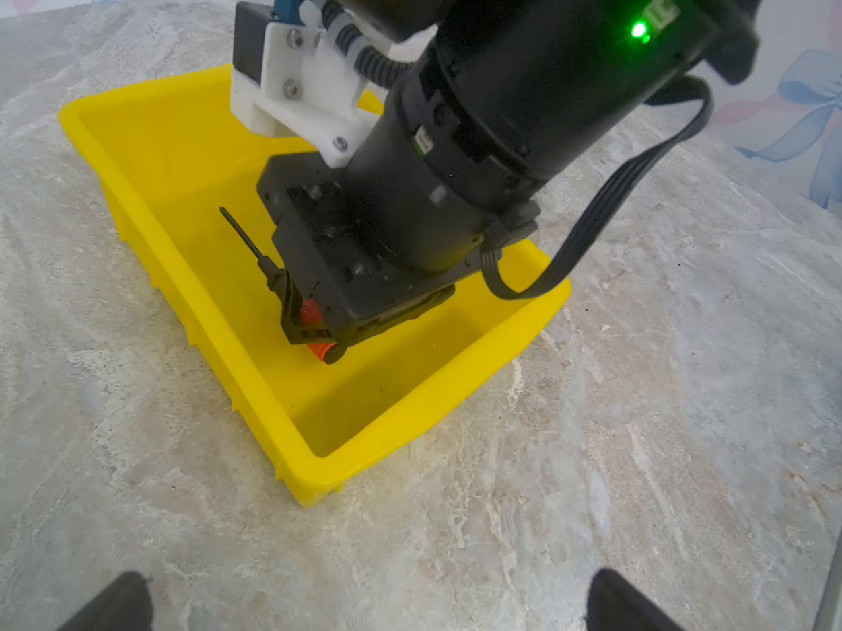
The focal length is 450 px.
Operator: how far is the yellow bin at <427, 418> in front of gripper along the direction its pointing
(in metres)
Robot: 0.090 m
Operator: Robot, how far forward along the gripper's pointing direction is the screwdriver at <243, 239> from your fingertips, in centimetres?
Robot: 23.7 cm
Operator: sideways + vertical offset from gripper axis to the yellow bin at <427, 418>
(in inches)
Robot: 1.0 in to the right / 1.0 in down
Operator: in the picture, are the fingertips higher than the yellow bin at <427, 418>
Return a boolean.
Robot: false
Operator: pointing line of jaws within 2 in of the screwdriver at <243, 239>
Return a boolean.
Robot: false
